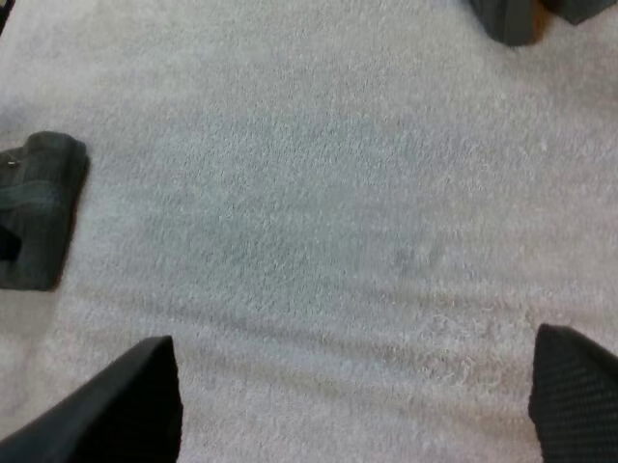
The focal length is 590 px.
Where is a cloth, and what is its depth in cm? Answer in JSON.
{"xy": [43, 173], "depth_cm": 53.4}
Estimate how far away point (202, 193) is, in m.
0.494
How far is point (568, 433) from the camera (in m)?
0.096
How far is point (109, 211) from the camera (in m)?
0.531
